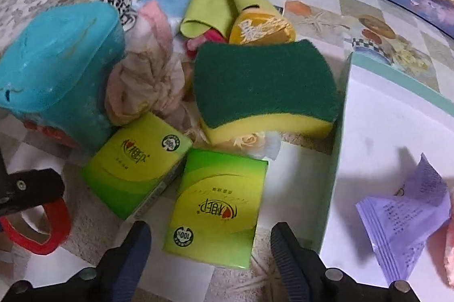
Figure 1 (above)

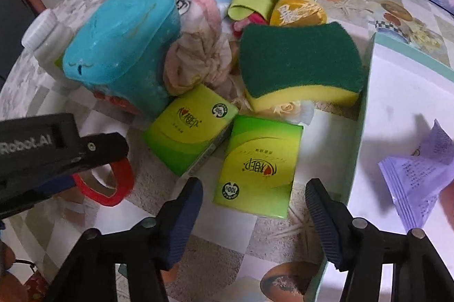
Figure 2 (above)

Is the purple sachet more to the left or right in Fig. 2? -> Right
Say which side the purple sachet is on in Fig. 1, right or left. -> Right
